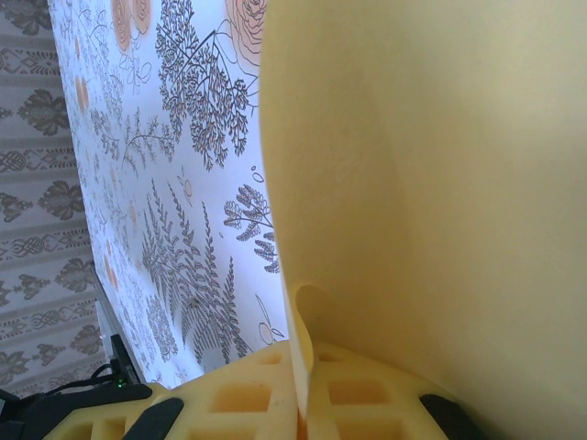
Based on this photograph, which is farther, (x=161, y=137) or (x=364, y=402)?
(x=161, y=137)

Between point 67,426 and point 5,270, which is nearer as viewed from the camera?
point 67,426

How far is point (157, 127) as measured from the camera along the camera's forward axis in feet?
0.584

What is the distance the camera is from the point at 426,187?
63mm

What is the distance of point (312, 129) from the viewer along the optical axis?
0.081 m

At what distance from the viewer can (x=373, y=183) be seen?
7.3cm

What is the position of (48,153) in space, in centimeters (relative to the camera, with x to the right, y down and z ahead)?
(-39.5, -10.5, 56.4)

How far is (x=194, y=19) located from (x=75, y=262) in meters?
0.645

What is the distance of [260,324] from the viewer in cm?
12.5

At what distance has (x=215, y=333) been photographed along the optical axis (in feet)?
0.544

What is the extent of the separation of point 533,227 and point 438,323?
0.084 feet

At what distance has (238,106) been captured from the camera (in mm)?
109

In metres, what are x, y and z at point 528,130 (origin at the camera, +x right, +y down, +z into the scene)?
(0.032, -0.012, 0.049)

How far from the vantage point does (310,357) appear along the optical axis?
0.072 m

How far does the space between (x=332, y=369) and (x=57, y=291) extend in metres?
0.715

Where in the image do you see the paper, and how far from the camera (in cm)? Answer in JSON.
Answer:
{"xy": [440, 183], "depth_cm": 6.1}

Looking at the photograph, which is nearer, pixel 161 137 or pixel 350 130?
pixel 350 130

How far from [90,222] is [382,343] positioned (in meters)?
0.522
